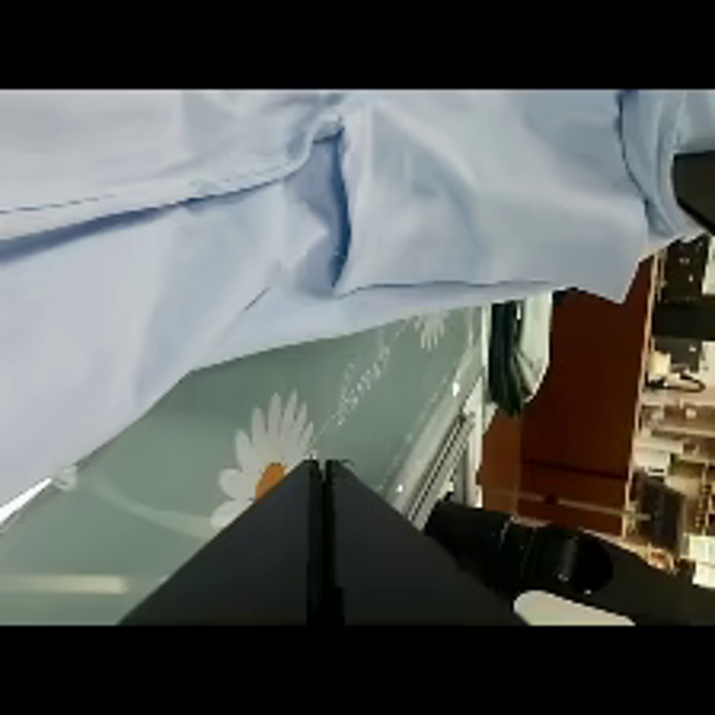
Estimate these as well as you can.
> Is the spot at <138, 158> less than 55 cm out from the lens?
yep
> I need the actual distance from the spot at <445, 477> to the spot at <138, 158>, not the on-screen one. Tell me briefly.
Approximately 56.2 cm.
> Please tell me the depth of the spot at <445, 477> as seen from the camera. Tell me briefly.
78.6 cm.
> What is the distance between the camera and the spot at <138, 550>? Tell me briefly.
Roughly 32.7 cm.
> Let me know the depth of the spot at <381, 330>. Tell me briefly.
Its depth is about 56.5 cm.
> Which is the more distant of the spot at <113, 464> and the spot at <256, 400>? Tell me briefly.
the spot at <256, 400>
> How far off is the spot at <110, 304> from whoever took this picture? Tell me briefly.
Roughly 29.0 cm.
